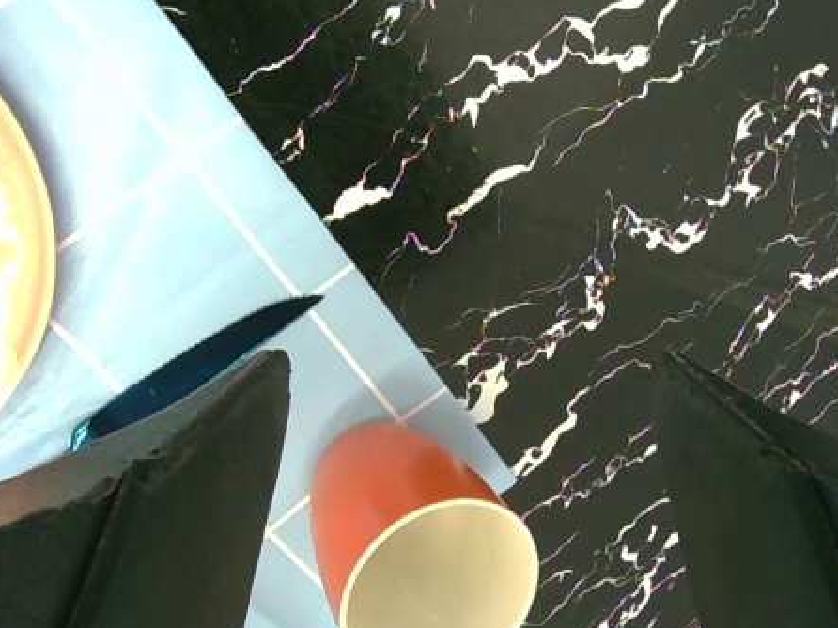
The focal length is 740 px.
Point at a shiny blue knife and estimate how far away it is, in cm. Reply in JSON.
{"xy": [232, 343], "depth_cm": 32.8}
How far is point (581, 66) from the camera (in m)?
0.372
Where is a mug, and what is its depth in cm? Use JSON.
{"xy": [427, 565], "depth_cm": 33.1}
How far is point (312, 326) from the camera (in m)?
0.342
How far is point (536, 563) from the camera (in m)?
0.295
